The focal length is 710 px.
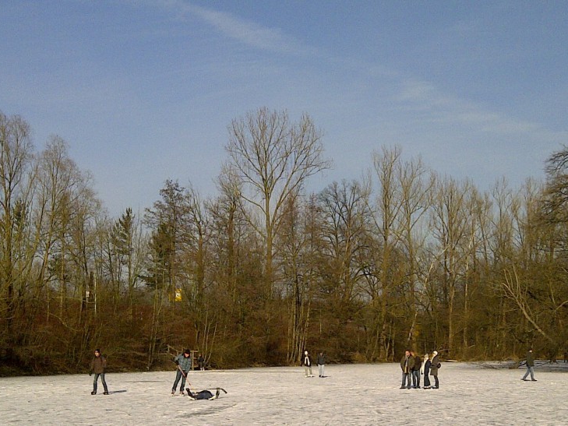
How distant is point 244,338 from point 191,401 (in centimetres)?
3176

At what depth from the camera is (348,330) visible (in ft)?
198

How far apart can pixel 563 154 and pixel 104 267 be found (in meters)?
32.0

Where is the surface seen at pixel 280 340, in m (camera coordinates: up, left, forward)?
(-10.22, 0.31, 56.54)

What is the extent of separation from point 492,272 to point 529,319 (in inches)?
350

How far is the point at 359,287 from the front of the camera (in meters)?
62.2

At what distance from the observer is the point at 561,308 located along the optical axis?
132ft

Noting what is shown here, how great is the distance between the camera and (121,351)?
150ft

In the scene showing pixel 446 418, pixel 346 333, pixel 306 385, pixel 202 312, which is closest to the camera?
pixel 446 418

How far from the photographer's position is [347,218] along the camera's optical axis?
6468cm

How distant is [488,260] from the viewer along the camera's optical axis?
67423 millimetres

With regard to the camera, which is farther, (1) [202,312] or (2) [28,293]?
(1) [202,312]

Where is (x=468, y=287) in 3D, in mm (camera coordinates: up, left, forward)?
(-7008, -17302, 66017)

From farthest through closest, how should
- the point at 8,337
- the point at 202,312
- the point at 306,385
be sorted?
the point at 202,312, the point at 8,337, the point at 306,385

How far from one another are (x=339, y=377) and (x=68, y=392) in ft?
52.7

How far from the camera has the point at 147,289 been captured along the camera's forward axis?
168 ft

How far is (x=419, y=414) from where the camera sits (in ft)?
58.3

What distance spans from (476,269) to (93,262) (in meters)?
36.3

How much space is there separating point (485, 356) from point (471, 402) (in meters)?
35.1

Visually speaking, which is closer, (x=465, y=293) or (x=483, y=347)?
(x=483, y=347)

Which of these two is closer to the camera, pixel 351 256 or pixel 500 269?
pixel 500 269

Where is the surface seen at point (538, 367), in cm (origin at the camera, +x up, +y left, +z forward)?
(-1040, -1712, 4742)

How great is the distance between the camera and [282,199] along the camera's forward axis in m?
57.6
